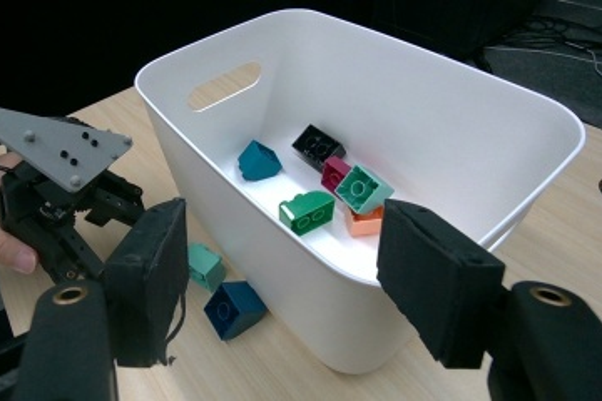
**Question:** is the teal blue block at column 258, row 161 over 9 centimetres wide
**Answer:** no

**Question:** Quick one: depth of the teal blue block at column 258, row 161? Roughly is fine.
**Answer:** 37 centimetres

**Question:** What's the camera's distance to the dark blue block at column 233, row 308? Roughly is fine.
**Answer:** 28 centimetres

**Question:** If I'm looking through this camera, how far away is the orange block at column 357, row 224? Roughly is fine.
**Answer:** 32 centimetres

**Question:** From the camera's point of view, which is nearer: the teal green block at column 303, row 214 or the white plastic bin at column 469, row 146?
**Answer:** the white plastic bin

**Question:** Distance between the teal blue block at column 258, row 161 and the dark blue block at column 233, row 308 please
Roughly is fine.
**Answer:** 16 centimetres

